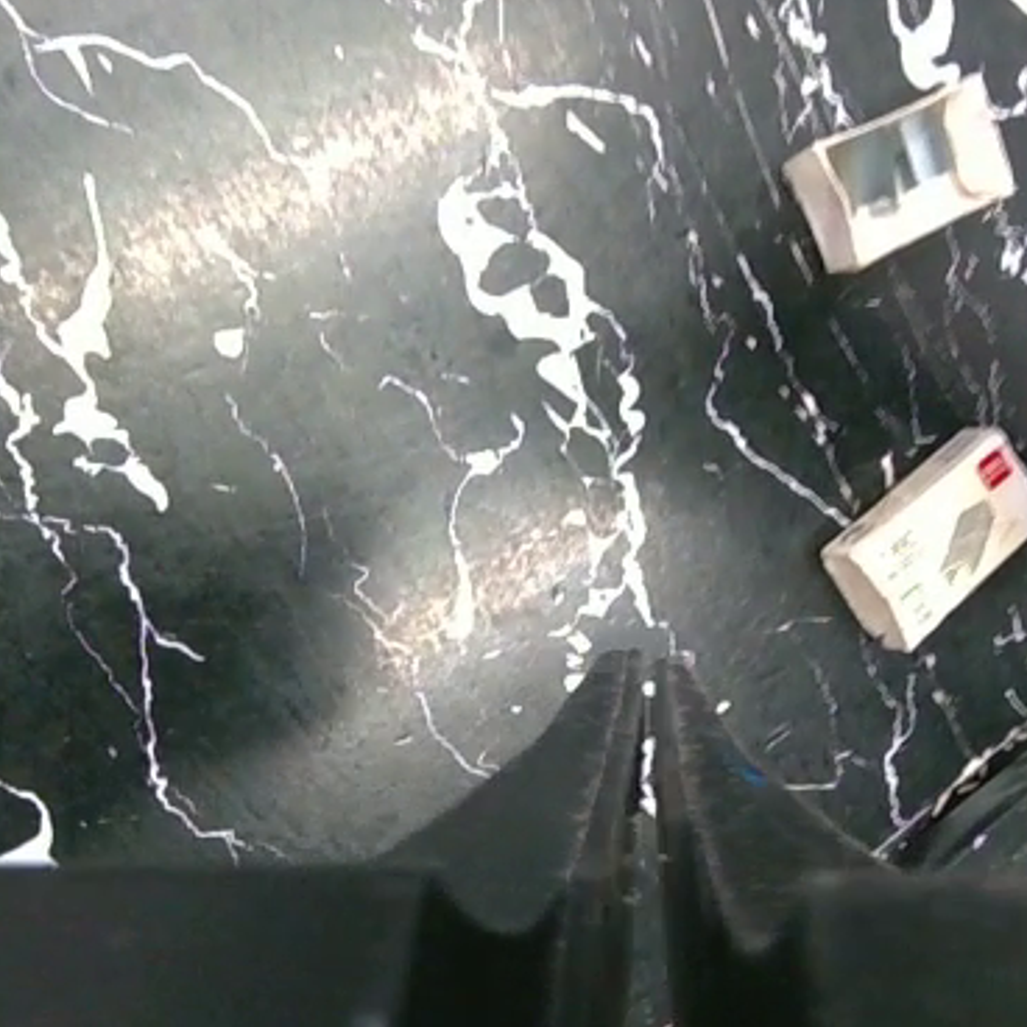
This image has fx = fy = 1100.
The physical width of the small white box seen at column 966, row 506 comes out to 33mm.
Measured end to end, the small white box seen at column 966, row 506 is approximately 58mm.
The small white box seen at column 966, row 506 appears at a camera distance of 278mm.
